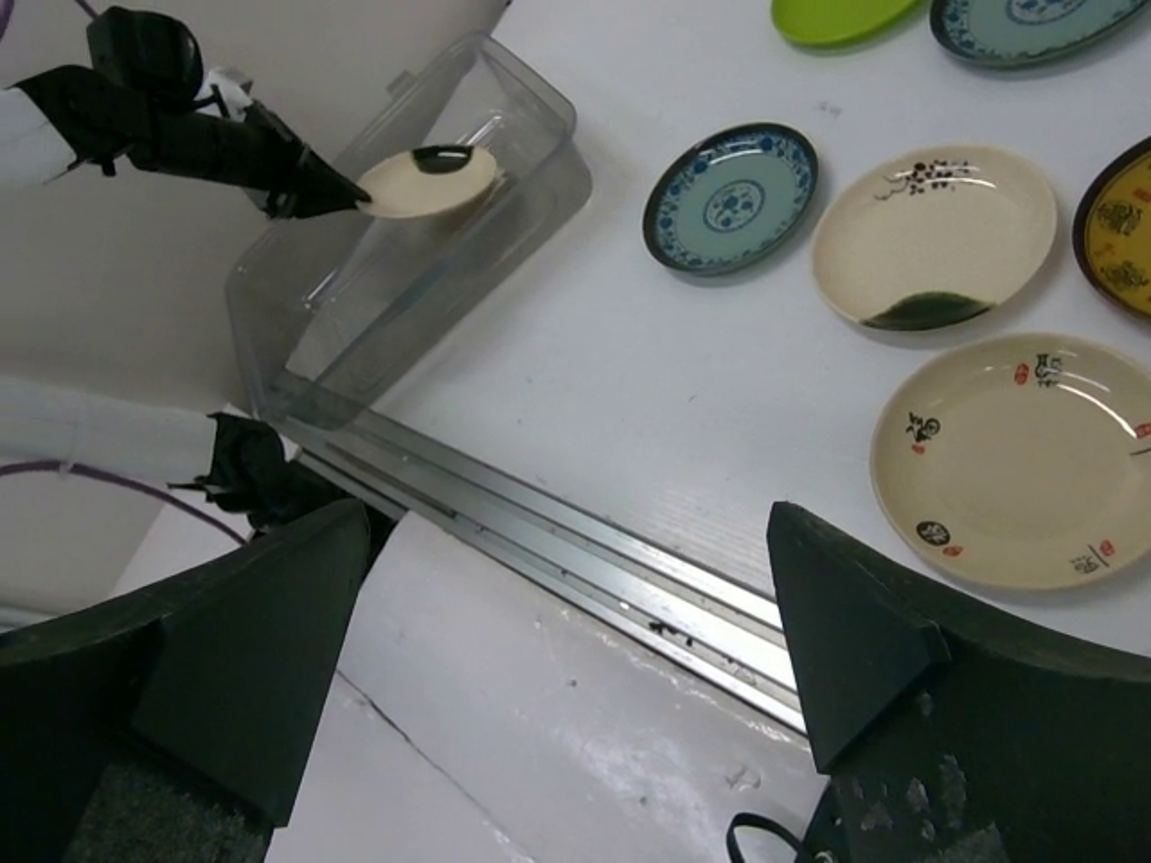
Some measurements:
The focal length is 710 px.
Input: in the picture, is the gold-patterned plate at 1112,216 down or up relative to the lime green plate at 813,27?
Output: Down
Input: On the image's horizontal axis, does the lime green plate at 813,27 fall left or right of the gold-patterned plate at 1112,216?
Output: Left
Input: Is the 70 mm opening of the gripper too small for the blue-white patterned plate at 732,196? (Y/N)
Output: Y
